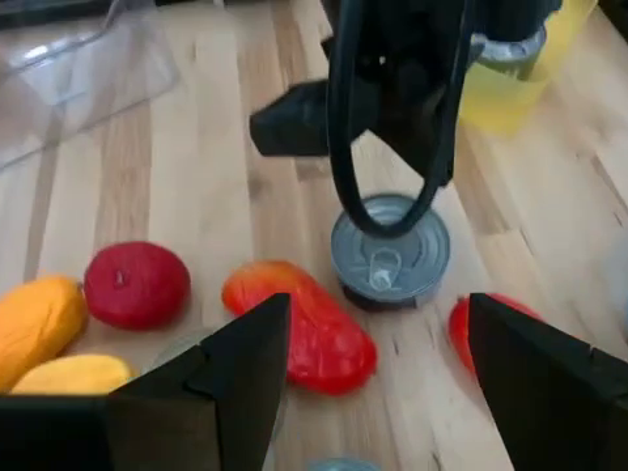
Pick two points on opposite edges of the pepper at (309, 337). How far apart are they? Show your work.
Actual size: about 10.9 cm
Edges: (242, 267), (358, 388)
Size in the image = sqrt((358 - 242)^2 + (388 - 267)^2) = 168 px
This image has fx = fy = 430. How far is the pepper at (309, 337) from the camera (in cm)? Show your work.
Distance = focal length * actual size / size in the image = 430 * 10.9 / 168 = 27.9 cm
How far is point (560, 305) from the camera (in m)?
0.31
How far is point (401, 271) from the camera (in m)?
0.30
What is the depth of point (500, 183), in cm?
36.5
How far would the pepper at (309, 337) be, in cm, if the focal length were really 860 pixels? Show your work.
Distance = focal length * actual size / size in the image = 860 * 10.9 / 168 = 55.8 cm
